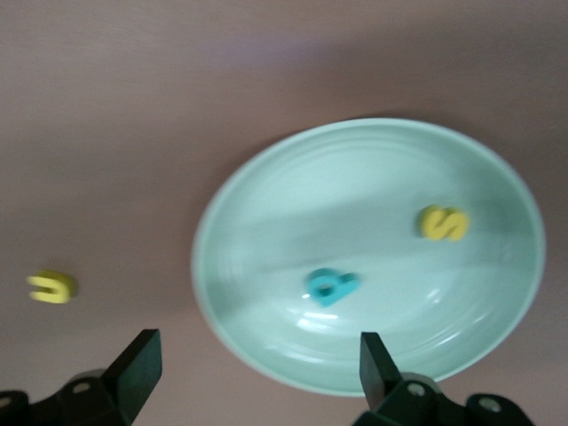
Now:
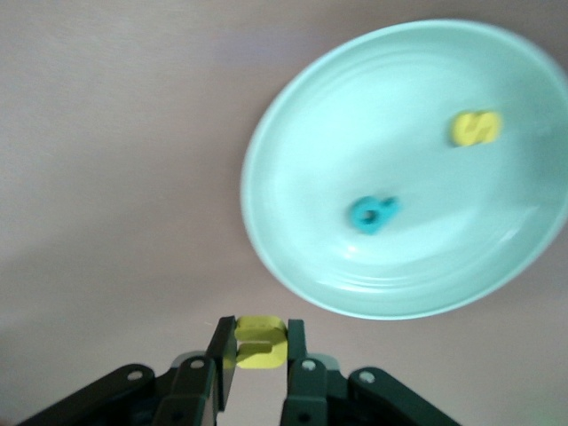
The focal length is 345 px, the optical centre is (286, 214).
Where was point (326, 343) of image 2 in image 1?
[260, 401]
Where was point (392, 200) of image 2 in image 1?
[351, 276]
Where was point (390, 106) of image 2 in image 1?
[365, 186]
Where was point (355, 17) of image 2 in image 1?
[346, 94]
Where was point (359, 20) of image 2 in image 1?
[349, 99]
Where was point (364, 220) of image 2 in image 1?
[320, 290]
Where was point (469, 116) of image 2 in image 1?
[439, 212]
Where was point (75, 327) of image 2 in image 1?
out of view
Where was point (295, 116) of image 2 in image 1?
[267, 178]
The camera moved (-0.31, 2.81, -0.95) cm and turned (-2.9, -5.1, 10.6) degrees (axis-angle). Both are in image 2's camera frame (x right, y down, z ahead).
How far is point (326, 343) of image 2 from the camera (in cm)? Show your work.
Match in image 1: (260, 401)
Lens distortion: small
Without the rotation = (260, 401) rotated by (2.9, 5.1, -10.6) degrees = (323, 378)
Disparity in y = 378 - 343 = 35 px
Pixels from centre = 378 - 214 = 164 px
Depth = (focal length × move down - pixels from centre × move ahead) / disparity = (345 × 2.81 - 164 × (-0.95)) / 35 = (969.45 - (-155.8)) / 35 = 1125.25 / 35 = 32.1 cm
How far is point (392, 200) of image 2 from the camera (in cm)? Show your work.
Match in image 1: (351, 276)
Lens distortion: small
Without the rotation = (351, 276) rotated by (2.9, 5.1, -10.6) degrees = (392, 243)
Disparity in y = 243 - 200 = 43 px
Pixels from centre = 243 - 214 = 29 px
Depth = (focal length × move down - pixels from centre × move ahead) / disparity = (345 × 2.81 - 29 × (-0.95)) / 43 = (969.45 - (-27.55)) / 43 = 997 / 43 = 23.2 cm
